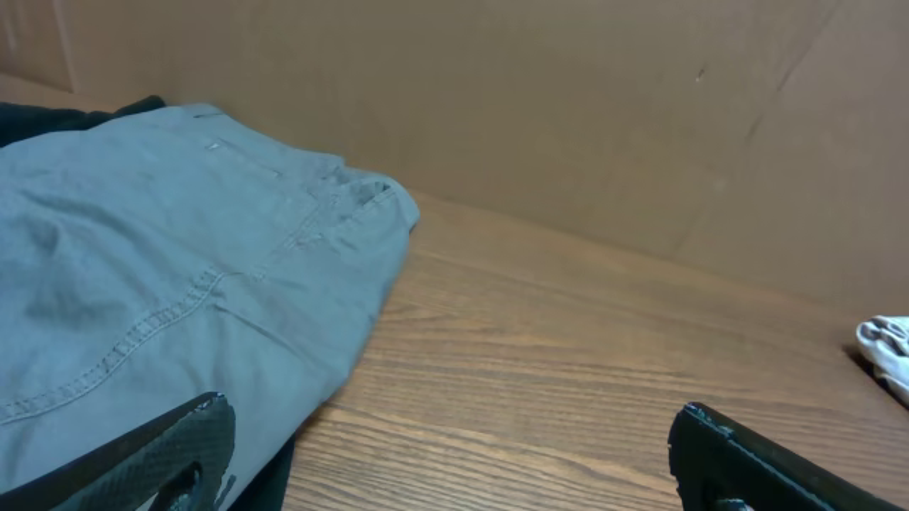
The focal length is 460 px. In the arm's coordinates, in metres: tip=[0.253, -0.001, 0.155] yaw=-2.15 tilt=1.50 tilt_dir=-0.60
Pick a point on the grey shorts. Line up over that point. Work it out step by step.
Grey shorts: at (171, 270)
Going straight down, the gripper lands: below the image
Gap right in the image ≈ -0.137 m
Gap up in the image ≈ 0.159 m
Image right, in the arm's axes = (cos(yaw), sin(yaw)) = (cos(-2.15), sin(-2.15)) = (-0.547, -0.837)
Image up, in the arm's axes = (-sin(yaw), cos(yaw)) = (0.837, -0.547)
Move = gap right · image right + gap up · image up = -0.137 · (-0.547, -0.837) + 0.159 · (0.837, -0.547) = (0.208, 0.028) m
Target = tip + move = (0.253, -0.001) + (0.208, 0.028) = (0.461, 0.027) m
Distance to move = √(0.208² + 0.028²) = 0.210 m
Lined up before the move (within 0.02 m)? 0.210 ≥ 0.02, so no
